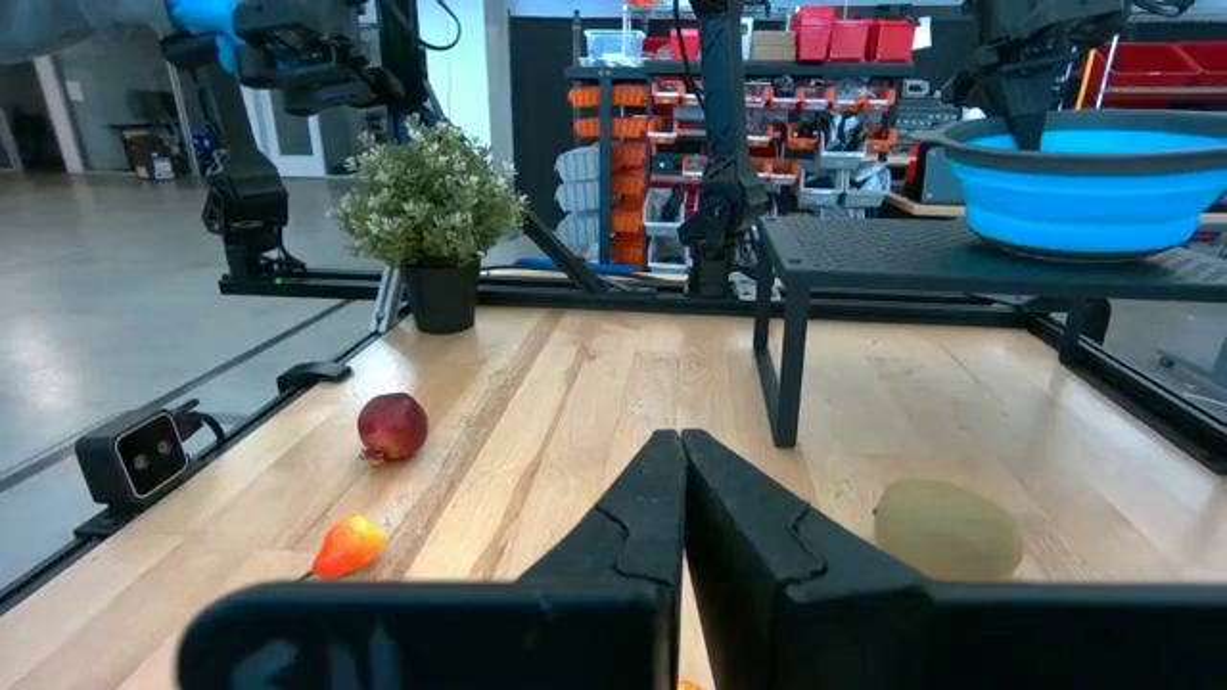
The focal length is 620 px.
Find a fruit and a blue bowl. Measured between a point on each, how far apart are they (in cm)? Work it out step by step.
Fruit: pixel (393, 424), depth ≈ 42.4 cm
Blue bowl: pixel (1101, 198), depth ≈ 39.7 cm
Offset in the image plane ≈ 49.1 cm
Depth offset = 42.4 - 39.7 = 2.7 cm
Distance = √(offset in the image plane² + depth offset²) = √(49.1² + 2.7²) = 49.2 cm
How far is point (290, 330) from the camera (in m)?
2.926
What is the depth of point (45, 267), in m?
4.037
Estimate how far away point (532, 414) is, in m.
0.506
